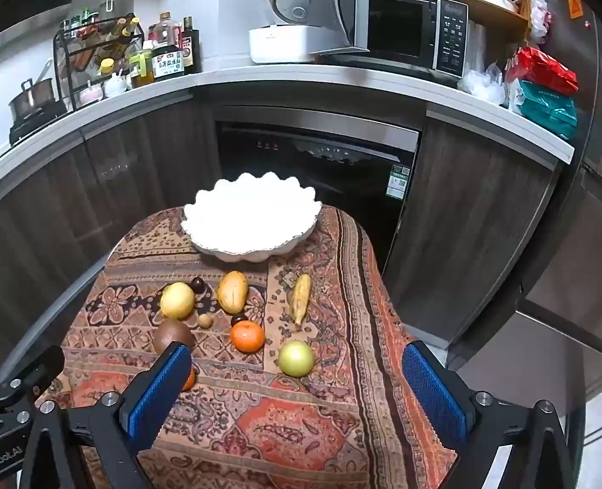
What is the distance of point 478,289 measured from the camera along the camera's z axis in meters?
0.60

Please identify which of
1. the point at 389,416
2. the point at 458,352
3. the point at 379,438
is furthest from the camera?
the point at 458,352

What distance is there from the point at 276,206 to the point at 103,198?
45.5 cm

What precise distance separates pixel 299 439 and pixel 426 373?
0.829ft

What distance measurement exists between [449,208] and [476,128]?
8.00 inches

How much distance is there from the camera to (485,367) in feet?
1.85

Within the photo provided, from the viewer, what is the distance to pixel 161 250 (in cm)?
51.6

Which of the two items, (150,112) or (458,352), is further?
(458,352)

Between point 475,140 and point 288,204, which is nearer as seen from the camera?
point 475,140

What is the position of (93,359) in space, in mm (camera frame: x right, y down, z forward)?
(-347, 183, 301)

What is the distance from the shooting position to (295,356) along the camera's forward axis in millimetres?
308

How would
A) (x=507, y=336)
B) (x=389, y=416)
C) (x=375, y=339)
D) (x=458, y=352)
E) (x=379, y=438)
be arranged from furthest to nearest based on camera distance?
(x=458, y=352) → (x=507, y=336) → (x=375, y=339) → (x=389, y=416) → (x=379, y=438)

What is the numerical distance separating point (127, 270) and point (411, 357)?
55.5 centimetres

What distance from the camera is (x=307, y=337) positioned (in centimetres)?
36.4

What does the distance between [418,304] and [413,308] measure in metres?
0.03

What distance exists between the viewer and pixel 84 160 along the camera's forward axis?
1.430 feet

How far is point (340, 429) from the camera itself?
9.78 inches

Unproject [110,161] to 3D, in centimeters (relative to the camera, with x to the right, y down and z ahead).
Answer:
(-47.4, -22.1, 50.7)

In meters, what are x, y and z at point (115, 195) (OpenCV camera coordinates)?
(-0.485, -0.142, 0.556)

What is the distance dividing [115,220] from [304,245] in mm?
518

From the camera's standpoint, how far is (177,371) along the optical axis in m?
0.09

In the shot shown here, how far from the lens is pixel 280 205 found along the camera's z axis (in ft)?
2.00
